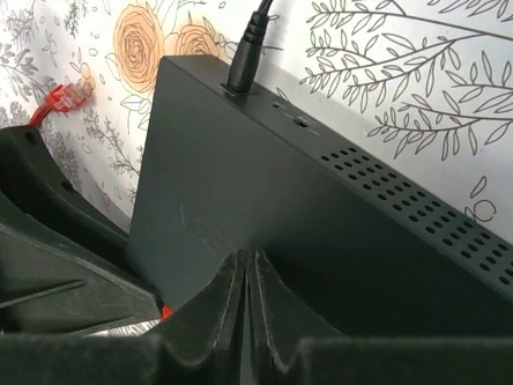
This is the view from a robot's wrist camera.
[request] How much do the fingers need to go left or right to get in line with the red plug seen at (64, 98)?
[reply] 10.6 centimeters left.
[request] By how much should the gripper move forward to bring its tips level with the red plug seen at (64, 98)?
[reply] 12.9 centimeters.
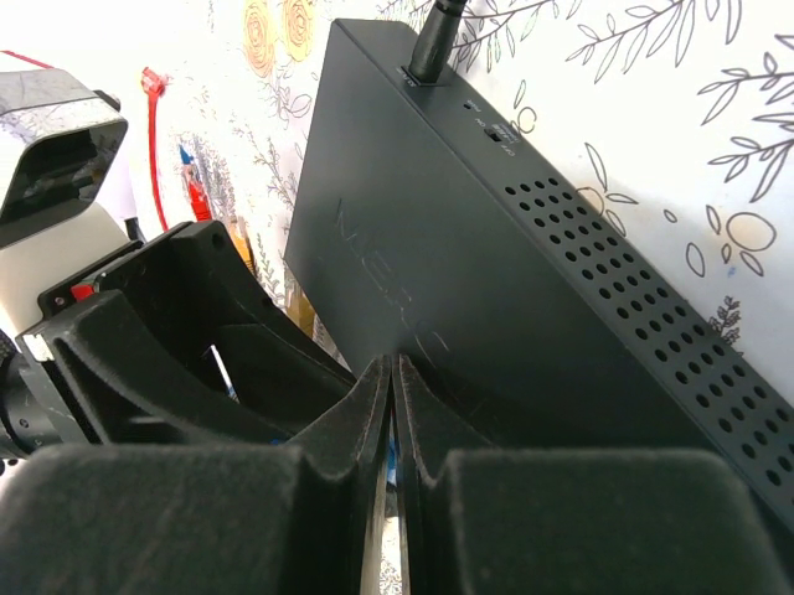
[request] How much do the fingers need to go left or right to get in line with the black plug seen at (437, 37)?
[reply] 1.1 centimeters right.
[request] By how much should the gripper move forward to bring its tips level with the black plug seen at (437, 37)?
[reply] 4.3 centimeters.
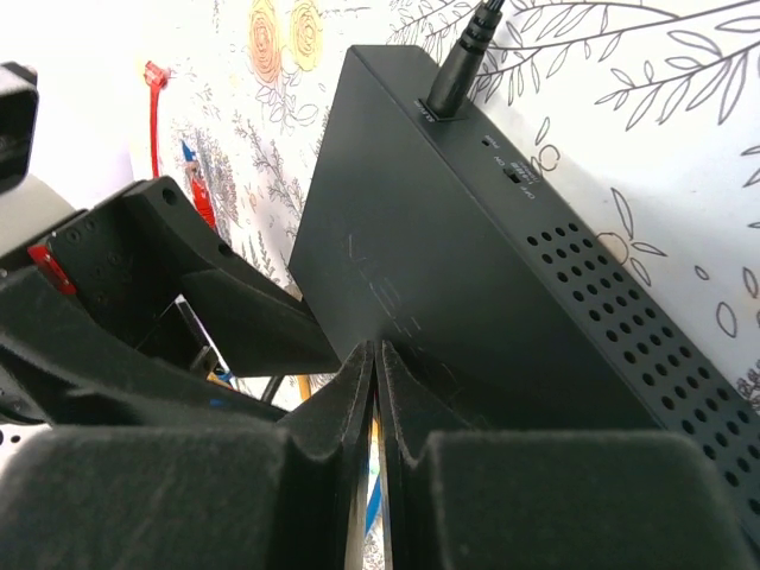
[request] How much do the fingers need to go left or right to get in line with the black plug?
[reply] 1.9 centimeters right.
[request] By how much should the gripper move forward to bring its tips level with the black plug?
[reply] 2.8 centimeters.
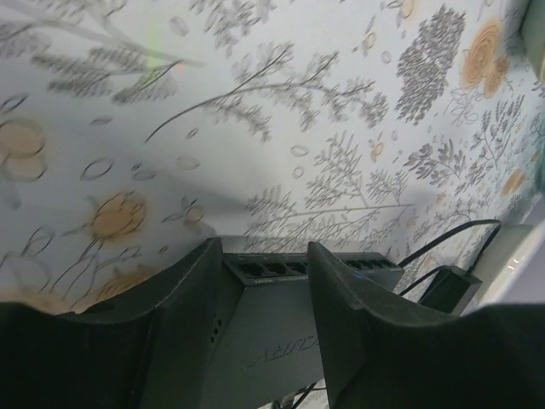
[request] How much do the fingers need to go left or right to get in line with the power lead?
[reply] 22.2 centimeters right.
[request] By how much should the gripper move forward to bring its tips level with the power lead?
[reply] 9.6 centimeters.
